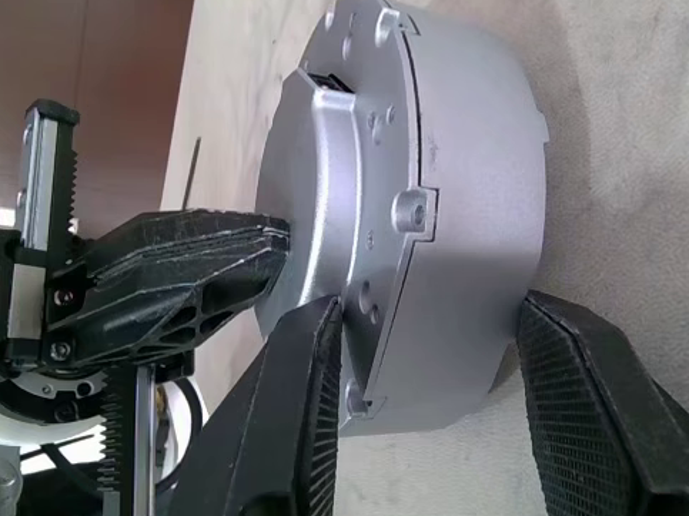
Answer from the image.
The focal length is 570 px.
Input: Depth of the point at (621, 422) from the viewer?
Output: ~0.061m
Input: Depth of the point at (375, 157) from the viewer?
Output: ~0.099m
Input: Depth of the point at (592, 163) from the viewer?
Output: ~0.101m
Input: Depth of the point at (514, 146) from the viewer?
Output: ~0.093m
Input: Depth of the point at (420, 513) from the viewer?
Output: ~0.140m
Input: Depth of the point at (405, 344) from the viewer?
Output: ~0.093m
